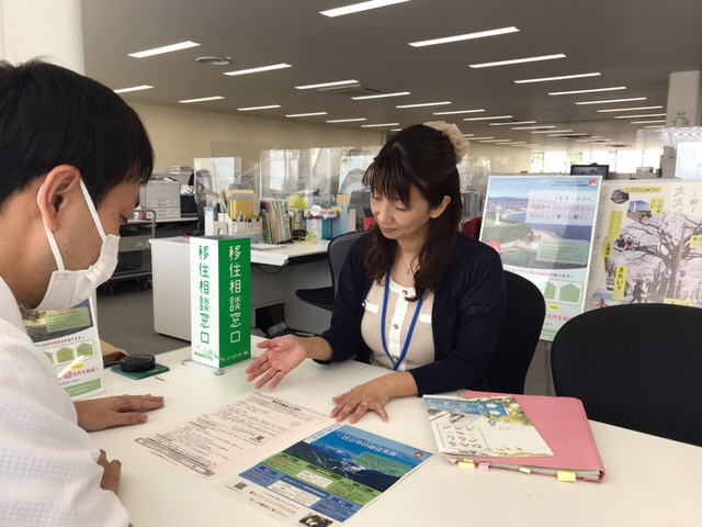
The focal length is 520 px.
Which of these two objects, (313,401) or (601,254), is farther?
(601,254)

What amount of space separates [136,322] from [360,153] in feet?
9.65

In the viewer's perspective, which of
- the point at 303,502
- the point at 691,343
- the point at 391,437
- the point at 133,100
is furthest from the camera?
the point at 133,100

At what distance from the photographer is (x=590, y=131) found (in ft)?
50.6

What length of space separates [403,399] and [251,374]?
0.37 metres

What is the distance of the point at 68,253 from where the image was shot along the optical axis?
697 mm

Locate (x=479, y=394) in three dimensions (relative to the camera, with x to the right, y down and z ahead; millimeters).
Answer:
(309, 314, 1248)

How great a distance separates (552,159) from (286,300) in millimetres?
20745

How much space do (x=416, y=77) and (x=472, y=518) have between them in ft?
26.6

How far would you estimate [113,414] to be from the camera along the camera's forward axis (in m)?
1.07

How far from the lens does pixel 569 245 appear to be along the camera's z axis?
236cm

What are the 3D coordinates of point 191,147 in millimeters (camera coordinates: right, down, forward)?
(-3864, -2802, 12625)

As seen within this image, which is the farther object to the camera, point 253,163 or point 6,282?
point 253,163

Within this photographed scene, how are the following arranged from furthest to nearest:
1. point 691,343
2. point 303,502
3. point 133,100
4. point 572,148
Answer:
point 572,148, point 133,100, point 691,343, point 303,502

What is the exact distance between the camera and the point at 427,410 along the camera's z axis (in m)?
1.16

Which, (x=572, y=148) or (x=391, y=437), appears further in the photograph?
(x=572, y=148)

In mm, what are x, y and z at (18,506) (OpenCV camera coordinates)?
(-321, 235, 503)

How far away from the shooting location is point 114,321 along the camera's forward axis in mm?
4816

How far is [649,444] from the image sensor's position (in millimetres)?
1039

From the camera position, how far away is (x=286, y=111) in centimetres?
1249

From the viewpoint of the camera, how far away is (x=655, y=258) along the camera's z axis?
7.09ft

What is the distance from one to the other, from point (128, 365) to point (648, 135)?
3878 mm

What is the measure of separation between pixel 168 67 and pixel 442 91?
15.2ft
